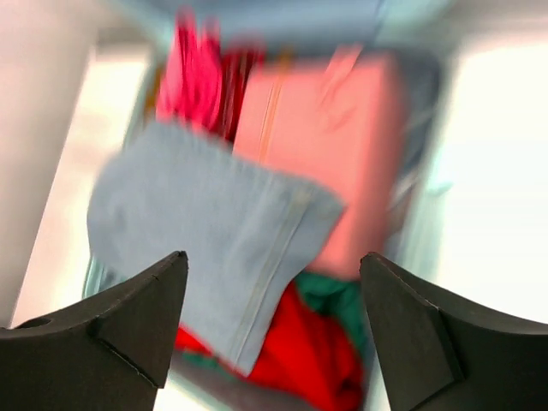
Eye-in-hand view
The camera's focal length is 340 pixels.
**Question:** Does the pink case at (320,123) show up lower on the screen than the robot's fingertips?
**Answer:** no

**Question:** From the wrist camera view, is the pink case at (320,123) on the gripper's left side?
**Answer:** no

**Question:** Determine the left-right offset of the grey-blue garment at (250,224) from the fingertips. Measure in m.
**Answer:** left 0.021 m

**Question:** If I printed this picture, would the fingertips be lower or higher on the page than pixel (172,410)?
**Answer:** higher

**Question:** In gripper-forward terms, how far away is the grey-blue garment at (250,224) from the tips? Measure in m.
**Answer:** ~0.095 m

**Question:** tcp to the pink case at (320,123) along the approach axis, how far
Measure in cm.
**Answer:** ~17.2 cm

